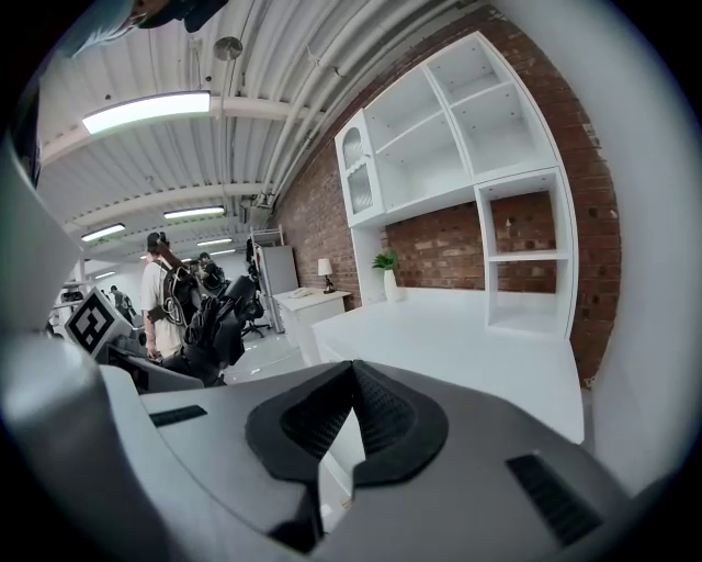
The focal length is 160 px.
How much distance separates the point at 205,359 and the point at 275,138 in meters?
2.804

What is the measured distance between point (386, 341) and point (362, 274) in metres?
0.542

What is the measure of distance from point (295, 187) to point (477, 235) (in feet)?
8.495

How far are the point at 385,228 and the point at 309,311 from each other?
37.05 inches

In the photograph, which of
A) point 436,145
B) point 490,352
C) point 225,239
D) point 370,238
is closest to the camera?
point 490,352

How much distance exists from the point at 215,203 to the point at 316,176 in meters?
2.963

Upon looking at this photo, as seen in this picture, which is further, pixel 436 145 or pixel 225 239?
pixel 225 239

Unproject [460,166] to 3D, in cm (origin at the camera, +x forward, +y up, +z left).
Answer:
(62.7, 54.6, -51.8)

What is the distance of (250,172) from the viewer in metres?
2.439

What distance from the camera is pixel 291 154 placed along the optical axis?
5.659ft

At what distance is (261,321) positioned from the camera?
3.217 meters

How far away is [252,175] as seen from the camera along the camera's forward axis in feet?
8.253

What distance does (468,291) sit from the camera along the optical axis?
72.9 centimetres

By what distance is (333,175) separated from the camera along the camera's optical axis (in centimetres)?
155.2

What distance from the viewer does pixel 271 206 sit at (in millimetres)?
3246

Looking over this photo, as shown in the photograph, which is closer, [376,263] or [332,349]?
[332,349]

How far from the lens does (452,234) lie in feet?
2.663

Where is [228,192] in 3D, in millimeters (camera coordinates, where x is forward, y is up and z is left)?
(2519, 1654, 2359)

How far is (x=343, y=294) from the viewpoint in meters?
1.667

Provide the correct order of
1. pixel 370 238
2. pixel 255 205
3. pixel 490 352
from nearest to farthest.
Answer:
pixel 490 352 < pixel 370 238 < pixel 255 205

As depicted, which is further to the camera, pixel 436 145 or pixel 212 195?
pixel 212 195

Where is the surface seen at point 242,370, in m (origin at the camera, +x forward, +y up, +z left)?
(1.662, -1.111, 1.337)

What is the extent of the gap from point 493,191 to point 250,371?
251.6 cm
